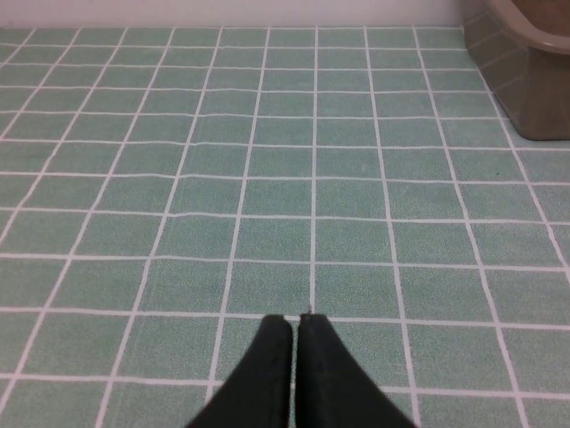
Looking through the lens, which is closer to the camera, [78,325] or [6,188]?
[78,325]

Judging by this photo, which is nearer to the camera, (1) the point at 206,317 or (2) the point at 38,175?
(1) the point at 206,317

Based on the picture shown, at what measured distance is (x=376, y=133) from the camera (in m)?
0.40

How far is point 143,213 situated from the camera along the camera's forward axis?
32.6 cm

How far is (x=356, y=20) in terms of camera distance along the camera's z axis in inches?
21.21

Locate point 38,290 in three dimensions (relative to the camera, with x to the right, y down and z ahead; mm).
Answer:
(-128, 40, 280)

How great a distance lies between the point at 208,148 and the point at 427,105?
0.583ft

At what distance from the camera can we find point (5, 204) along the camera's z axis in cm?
33.1

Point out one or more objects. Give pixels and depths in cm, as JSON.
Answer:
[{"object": "box", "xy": [566, 90], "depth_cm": 34.8}]

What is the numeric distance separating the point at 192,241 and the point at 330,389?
0.23 m

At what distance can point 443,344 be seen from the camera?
254mm

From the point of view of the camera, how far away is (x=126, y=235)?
1.021ft

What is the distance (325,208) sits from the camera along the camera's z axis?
0.33 m

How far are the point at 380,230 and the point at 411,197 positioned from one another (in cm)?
4.0

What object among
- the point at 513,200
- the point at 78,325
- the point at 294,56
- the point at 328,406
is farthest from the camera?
the point at 294,56

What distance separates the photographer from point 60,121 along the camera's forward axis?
0.40 meters

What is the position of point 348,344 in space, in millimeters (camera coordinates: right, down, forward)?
(31, 62, 256)

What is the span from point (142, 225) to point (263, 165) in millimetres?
92
